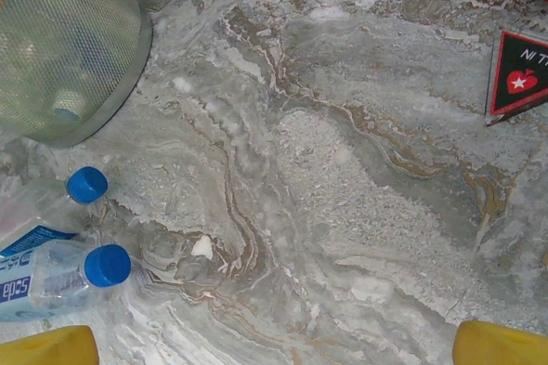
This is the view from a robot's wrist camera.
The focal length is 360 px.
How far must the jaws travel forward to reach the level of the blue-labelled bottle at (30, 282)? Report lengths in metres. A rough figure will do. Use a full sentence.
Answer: Looking down the gripper's axis, the fingertips are behind the blue-labelled bottle at (30, 282) by 0.16 m.
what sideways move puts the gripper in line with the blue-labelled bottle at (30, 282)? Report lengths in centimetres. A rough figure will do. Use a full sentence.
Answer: Measured sideways from the fingers, the position of the blue-labelled bottle at (30, 282) is 19 cm to the left.
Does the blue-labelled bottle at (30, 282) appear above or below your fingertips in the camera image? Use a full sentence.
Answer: The blue-labelled bottle at (30, 282) appears above the fingertips in the camera image.
